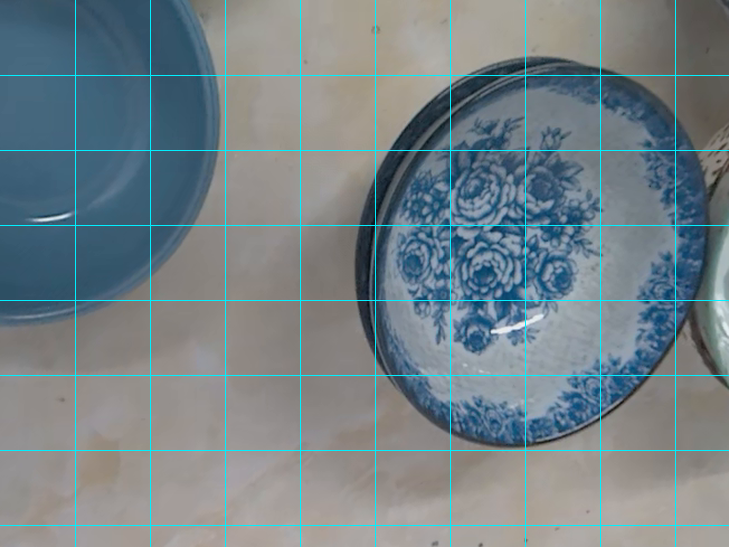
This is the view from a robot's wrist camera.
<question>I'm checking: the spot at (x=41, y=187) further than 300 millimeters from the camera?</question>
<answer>No</answer>
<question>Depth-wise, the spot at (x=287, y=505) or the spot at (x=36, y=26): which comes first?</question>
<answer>spot at (x=36, y=26)</answer>
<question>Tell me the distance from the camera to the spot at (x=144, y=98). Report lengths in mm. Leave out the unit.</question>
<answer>246</answer>
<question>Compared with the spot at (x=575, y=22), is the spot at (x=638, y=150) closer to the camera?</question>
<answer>Yes</answer>
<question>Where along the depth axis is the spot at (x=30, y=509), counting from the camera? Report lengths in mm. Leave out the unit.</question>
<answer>279</answer>
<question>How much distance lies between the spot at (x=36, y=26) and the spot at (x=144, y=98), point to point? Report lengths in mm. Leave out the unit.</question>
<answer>36</answer>
